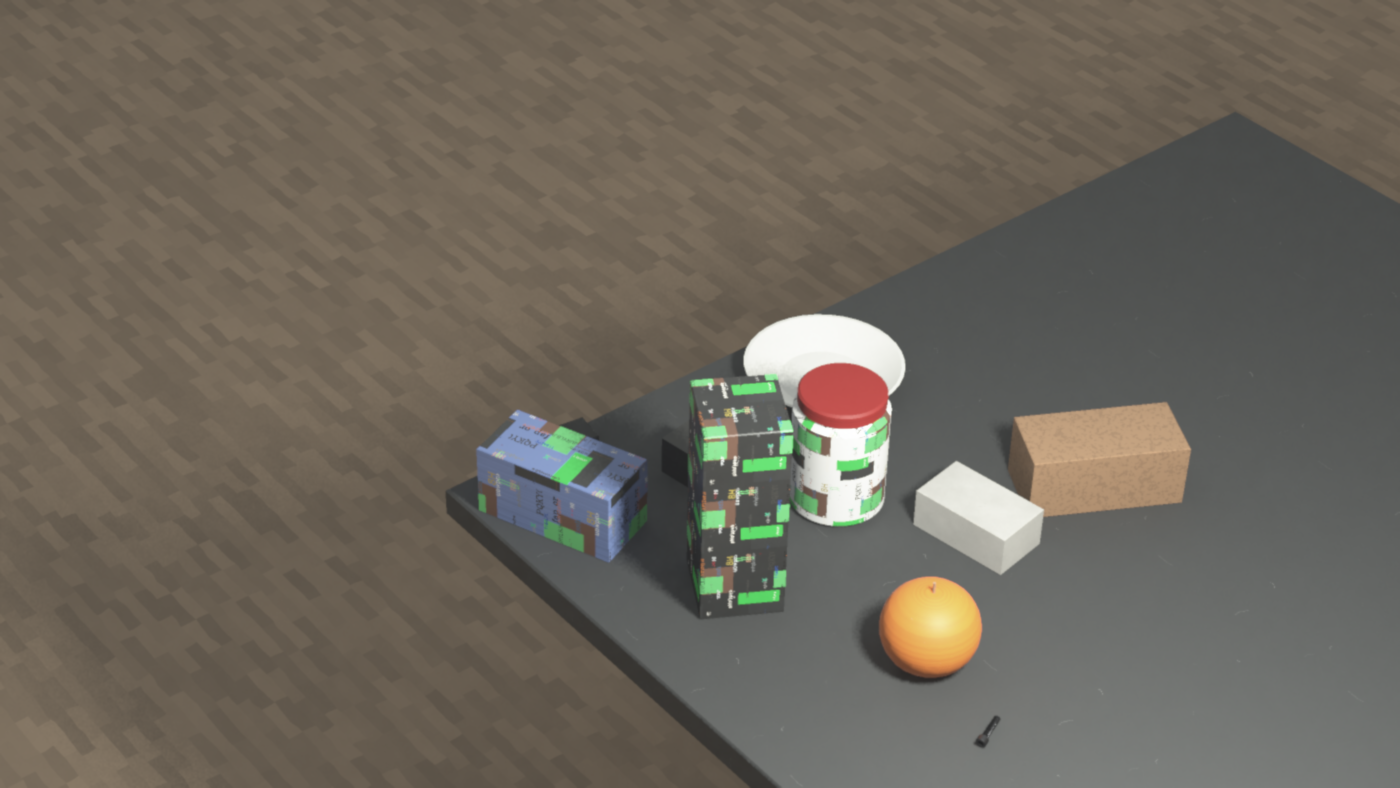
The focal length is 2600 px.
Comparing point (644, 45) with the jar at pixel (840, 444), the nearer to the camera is the jar at pixel (840, 444).
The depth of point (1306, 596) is 2.19 m.
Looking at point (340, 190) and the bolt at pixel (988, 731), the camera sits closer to the bolt at pixel (988, 731).
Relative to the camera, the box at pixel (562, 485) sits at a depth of 2.18 m.
